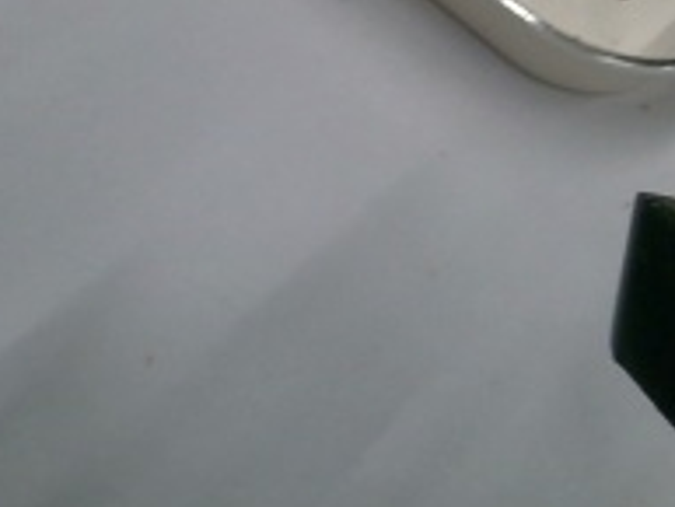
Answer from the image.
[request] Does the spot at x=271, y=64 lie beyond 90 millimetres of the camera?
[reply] Yes.
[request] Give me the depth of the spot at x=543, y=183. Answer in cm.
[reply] Around 15.1 centimetres.
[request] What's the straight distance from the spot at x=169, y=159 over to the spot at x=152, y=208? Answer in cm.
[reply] Around 1.0 centimetres.
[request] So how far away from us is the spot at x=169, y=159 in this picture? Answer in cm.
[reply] Around 13.6 centimetres.
